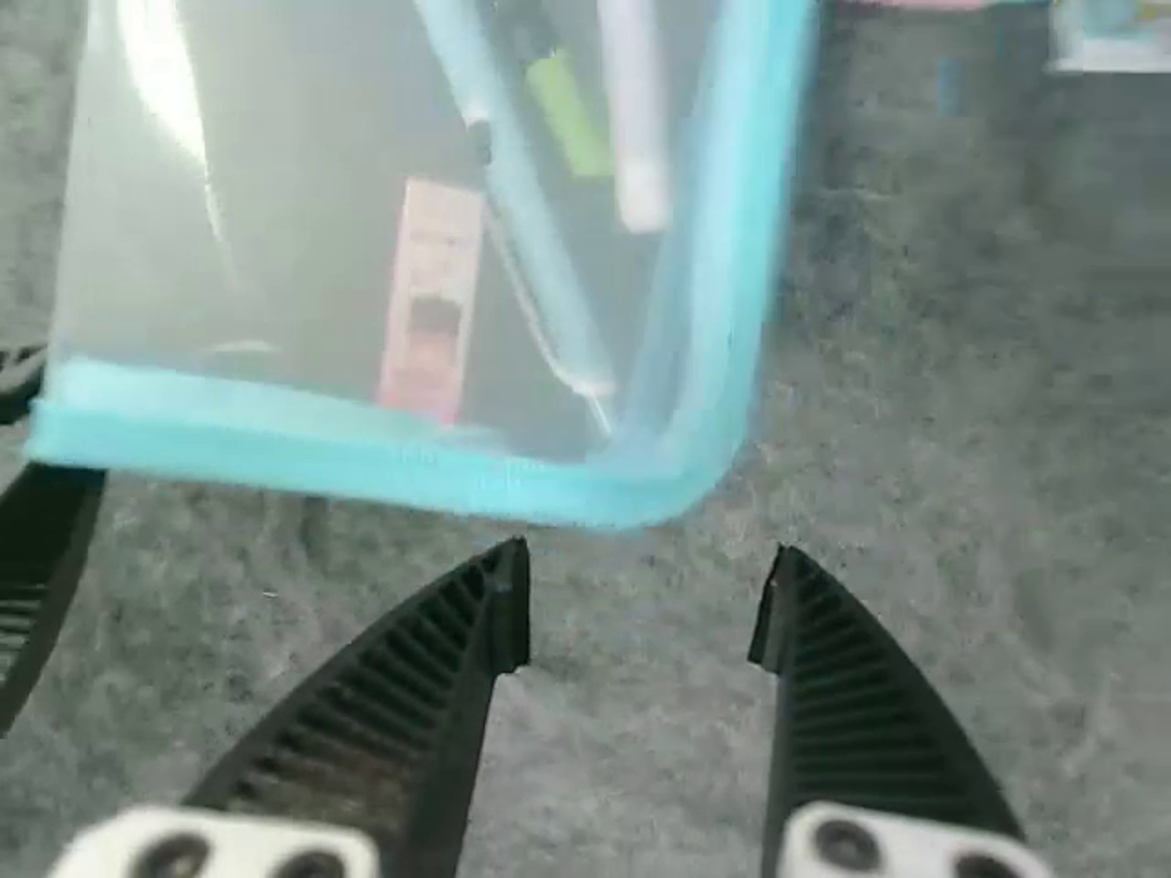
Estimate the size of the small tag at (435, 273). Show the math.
Real size ≈ 5.8 cm
Endpoints: (416, 412), (447, 187)
Apparent size = sqrt((447 - 416)^2 + (412 - 187)^2) = 227 px
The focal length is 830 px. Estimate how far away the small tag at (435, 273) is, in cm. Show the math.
Distance from the camera = focal length * real size / apparent size = 830 * 5.8 / 227 = 21.2 cm
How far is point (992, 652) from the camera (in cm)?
23.4
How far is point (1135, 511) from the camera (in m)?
0.223
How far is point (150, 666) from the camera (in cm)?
23.4
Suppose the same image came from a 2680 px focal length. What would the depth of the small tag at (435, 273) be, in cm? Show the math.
Distance from the camera = focal length * real size / apparent size = 2680 * 5.8 / 227 = 68.5 cm
